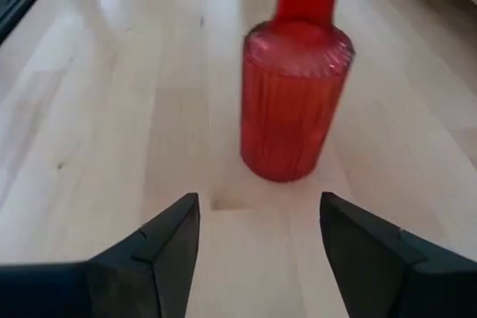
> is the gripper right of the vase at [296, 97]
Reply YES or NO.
NO
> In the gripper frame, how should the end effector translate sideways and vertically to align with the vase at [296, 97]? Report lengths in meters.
right by 0.02 meters and up by 0.03 meters
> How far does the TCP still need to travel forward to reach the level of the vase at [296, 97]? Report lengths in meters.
0.06 meters
